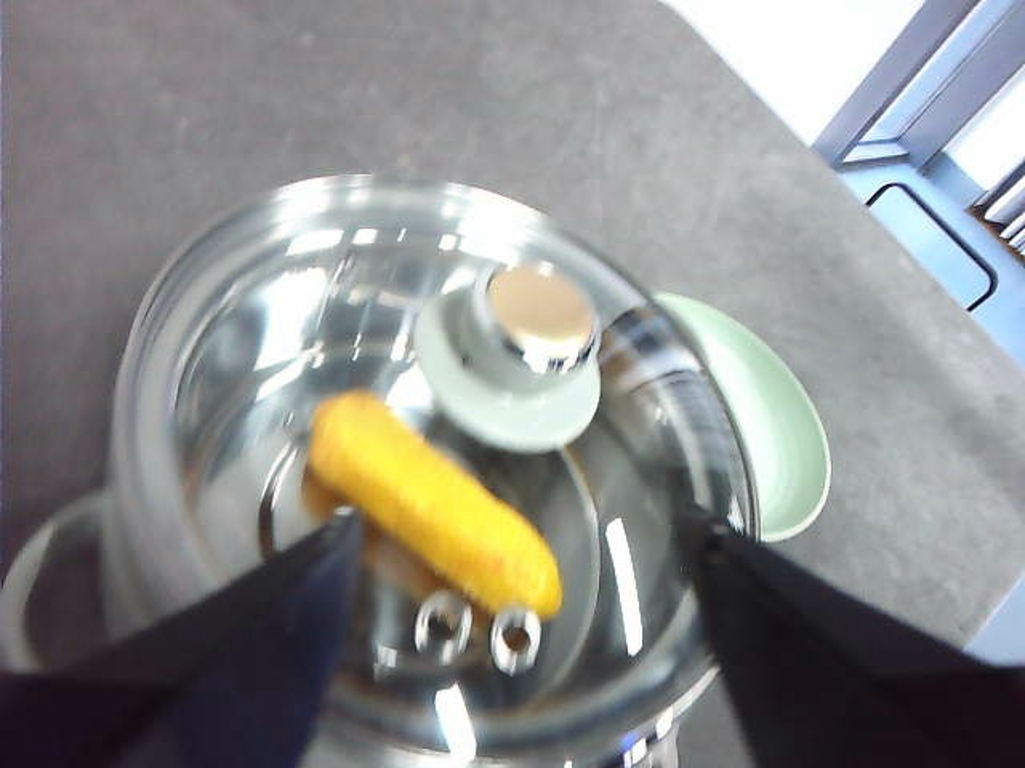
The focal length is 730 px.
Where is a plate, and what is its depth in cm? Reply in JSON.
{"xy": [785, 434], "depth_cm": 54.9}
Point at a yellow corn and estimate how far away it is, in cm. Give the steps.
Location: (434, 504)
Endpoints: (314, 416), (557, 612)
Apparent size = sqrt((557 - 314)**2 + (612 - 416)**2) = 312 px
True size ~ 12.8 cm
Depth = focal length * true size / apparent size = 730 * 12.8 / 312 = 29.9 cm
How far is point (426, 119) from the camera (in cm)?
61.8
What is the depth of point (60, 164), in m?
0.440
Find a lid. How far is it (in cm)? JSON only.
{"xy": [306, 306], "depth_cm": 30.7}
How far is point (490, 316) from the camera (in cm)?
22.6
